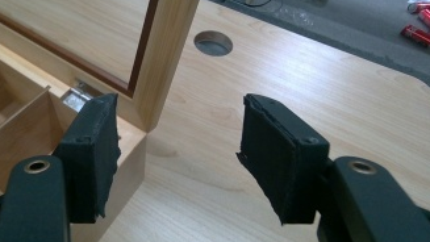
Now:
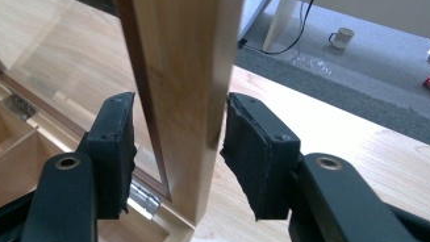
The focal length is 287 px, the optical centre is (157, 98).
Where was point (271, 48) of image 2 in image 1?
[254, 0]
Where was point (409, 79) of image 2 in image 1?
[388, 29]
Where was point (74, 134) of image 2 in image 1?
[25, 53]
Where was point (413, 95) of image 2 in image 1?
[390, 44]
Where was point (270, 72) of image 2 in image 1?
hidden
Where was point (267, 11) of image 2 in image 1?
out of view
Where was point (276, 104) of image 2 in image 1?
[246, 35]
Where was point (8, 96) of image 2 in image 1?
out of view
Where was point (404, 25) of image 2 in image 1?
out of view
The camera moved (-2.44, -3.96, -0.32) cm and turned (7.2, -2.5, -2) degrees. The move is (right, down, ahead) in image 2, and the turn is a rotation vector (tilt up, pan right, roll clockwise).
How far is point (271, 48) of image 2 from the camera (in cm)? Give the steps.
Match in image 1: (254, 0)
Lens distortion: small
Corrected for the turn = (254, 0) rotated by (-7.2, 2.5, 2) degrees = (267, 41)
Shift in y = 41 - 48 = -7 px, too small to triangulate
Estimated depth ≈ 167.7 cm
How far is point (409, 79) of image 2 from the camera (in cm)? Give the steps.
Match in image 1: (388, 29)
Lens distortion: small
Corrected for the turn = (388, 29) rotated by (-7.2, 2.5, 2) degrees = (406, 73)
Shift in y = 73 - 79 = -6 px, too small to triangulate
Estimated depth ≈ 153.2 cm
